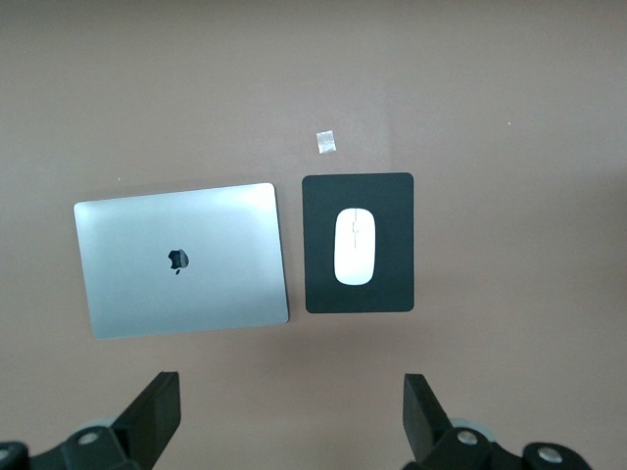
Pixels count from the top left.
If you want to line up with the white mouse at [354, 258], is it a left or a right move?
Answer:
right
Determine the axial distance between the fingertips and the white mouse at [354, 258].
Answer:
Still 38.1 centimeters.
